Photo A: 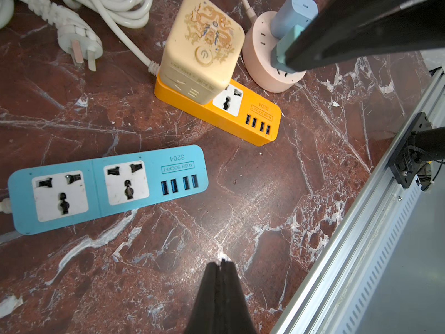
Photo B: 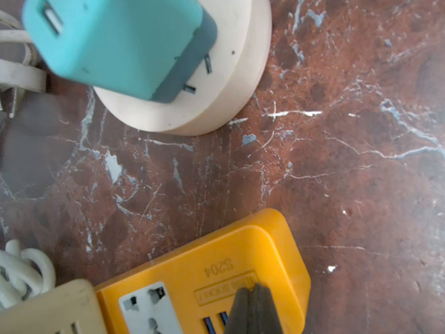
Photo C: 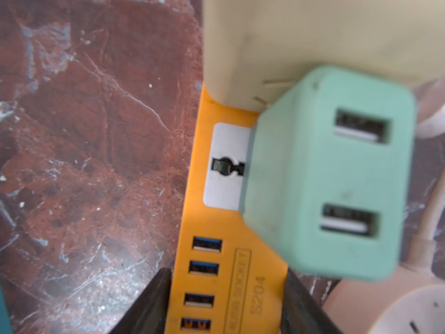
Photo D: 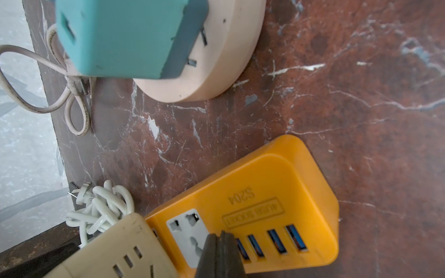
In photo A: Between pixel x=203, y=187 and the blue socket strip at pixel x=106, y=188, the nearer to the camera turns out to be the blue socket strip at pixel x=106, y=188.
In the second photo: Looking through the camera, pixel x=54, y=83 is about 19.9 cm away.
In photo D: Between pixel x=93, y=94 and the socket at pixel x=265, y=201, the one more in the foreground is the socket at pixel x=265, y=201.
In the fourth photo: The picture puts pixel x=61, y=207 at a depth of 44.7 cm.
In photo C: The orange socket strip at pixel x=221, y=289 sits 7.9 cm from the camera.
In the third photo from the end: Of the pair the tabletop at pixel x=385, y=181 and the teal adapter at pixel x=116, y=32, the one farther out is the tabletop.
